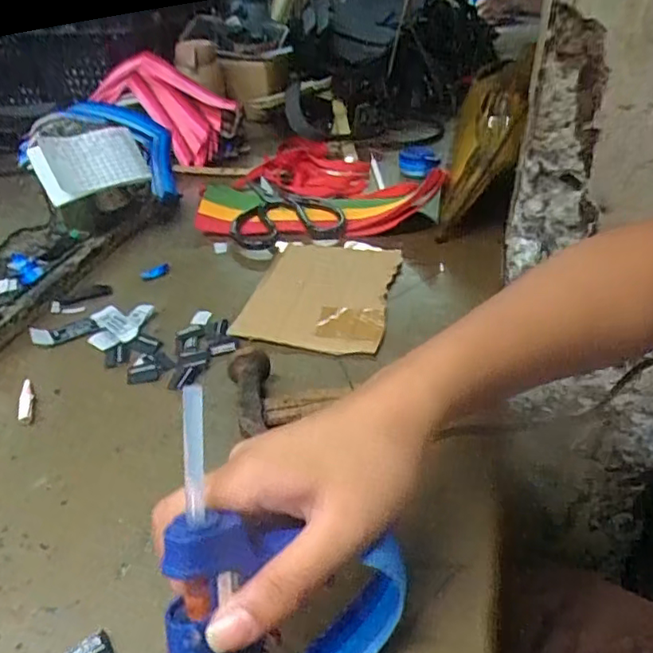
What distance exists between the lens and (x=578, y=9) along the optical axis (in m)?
0.375

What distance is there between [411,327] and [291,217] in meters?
0.232

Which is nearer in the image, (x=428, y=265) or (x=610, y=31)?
(x=610, y=31)

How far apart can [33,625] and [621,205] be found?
0.492 m

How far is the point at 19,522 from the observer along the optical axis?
1.123ft

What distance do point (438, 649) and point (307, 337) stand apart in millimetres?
258

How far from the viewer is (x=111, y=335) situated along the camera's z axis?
19.10 inches

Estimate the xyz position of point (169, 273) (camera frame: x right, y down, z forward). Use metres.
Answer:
(-0.163, -0.055, 0.589)

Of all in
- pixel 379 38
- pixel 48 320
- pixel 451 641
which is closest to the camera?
pixel 451 641

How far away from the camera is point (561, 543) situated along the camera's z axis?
2.323 feet

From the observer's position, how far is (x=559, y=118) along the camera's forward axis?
1.447 ft

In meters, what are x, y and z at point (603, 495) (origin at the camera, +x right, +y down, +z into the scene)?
(0.319, 0.195, 0.656)

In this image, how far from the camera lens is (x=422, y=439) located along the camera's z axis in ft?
0.802

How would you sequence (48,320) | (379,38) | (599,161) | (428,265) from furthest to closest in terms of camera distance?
(379,38), (428,265), (48,320), (599,161)

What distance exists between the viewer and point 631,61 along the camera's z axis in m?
0.394

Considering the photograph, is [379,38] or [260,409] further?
[379,38]

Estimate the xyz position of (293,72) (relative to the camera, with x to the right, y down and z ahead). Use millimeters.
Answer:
(-61, -471, 1056)

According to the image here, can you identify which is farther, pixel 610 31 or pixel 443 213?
pixel 443 213

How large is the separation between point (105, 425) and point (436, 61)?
1064 mm

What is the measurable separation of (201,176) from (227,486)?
0.642 meters

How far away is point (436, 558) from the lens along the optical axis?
32.0 centimetres

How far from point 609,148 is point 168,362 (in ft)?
1.265

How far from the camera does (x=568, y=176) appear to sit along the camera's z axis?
46.7 centimetres
